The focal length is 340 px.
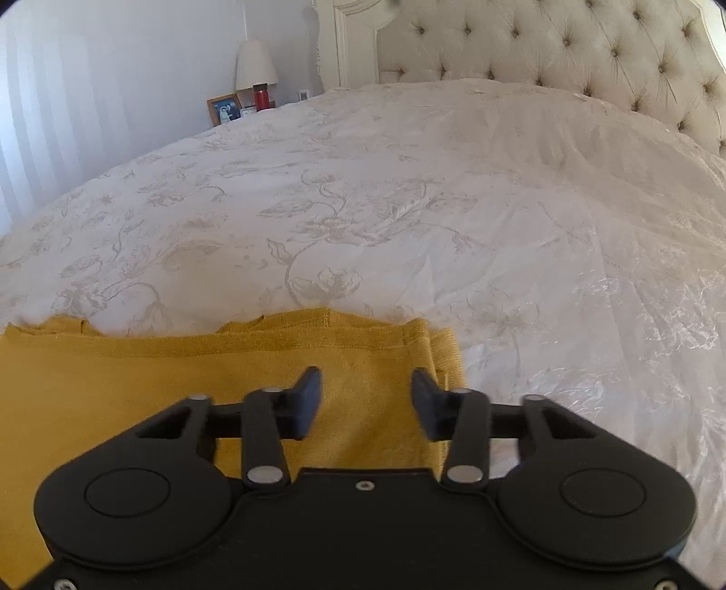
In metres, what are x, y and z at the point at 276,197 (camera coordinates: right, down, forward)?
(-0.114, -0.122, 0.388)

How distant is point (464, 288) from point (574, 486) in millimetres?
207

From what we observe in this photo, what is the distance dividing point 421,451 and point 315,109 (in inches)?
35.59

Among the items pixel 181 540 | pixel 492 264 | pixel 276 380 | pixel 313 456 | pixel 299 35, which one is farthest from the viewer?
pixel 299 35

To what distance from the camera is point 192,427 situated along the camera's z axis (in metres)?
0.07

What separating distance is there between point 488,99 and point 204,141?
66.5cm

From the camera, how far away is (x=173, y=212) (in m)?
0.38

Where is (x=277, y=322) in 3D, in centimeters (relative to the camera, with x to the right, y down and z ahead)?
(-6.0, 1.6, 21.5)

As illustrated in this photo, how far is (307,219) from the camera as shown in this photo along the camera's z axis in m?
0.34

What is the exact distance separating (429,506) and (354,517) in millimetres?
13

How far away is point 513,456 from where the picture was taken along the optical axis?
0.435ft

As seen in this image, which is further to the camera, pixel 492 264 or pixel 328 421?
pixel 492 264

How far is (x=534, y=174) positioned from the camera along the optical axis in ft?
1.45

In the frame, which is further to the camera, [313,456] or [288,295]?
[288,295]

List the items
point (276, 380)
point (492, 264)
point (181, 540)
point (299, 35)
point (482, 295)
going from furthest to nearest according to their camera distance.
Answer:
point (299, 35)
point (492, 264)
point (482, 295)
point (276, 380)
point (181, 540)

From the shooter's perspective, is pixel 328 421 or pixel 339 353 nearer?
pixel 328 421

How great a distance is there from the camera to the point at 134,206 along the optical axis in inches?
16.51

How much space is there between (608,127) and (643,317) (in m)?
0.53

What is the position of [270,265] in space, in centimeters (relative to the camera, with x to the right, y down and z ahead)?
(-8.3, -2.7, 27.3)

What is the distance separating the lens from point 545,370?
0.18m

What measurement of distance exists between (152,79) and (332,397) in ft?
5.05

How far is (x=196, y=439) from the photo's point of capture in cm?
6.5

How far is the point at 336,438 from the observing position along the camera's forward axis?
15.2cm
